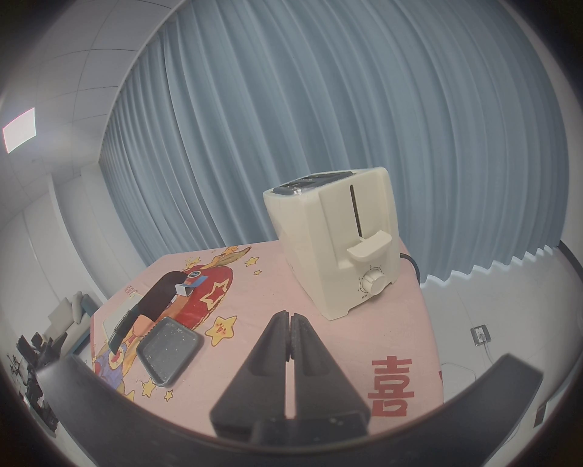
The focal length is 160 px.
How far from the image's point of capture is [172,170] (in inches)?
42.75

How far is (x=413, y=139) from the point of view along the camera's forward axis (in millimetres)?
584

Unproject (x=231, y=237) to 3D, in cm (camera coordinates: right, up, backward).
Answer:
(-46.4, -4.0, -117.5)

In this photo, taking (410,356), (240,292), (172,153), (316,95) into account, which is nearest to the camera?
(410,356)

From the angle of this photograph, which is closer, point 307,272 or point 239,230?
point 307,272

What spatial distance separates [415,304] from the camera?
0.155 meters

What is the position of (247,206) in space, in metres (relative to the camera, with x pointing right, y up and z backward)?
(-0.310, 0.183, -1.069)

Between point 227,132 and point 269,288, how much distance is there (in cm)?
96.1

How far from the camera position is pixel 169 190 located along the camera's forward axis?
1.212 metres

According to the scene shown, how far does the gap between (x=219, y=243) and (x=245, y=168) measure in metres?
0.671

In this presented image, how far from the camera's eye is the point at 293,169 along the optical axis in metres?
0.840

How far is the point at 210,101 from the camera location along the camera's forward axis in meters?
0.771

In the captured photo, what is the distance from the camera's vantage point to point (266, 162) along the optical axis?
0.854 meters

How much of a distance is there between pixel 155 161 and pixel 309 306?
178.8 cm

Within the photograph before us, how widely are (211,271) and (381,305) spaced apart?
429 millimetres

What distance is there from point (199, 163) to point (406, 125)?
1.294 metres

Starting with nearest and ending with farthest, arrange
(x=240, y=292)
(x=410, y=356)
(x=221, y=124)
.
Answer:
(x=410, y=356)
(x=240, y=292)
(x=221, y=124)

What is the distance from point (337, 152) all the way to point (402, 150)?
0.347m

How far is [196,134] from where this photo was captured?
897 millimetres

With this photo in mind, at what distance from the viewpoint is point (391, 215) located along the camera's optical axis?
0.163m

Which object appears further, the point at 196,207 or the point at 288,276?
the point at 196,207

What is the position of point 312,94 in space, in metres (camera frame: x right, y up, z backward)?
(0.110, 0.714, -0.650)

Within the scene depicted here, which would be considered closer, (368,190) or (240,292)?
(368,190)
